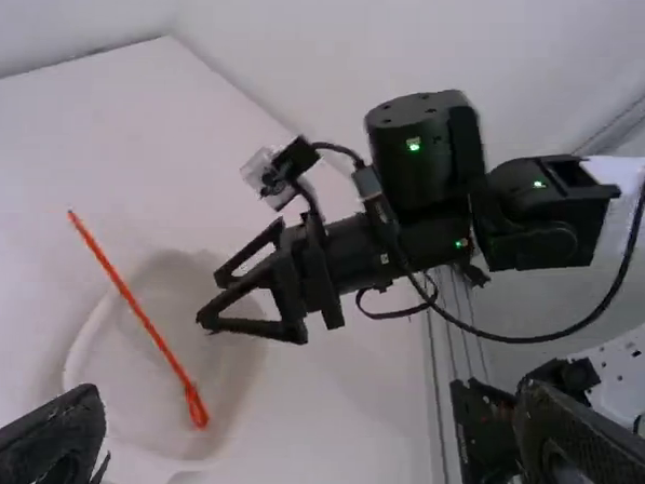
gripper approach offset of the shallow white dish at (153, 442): 15.6 cm
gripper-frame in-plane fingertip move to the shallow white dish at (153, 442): Left 12.0 cm / down 20.2 cm
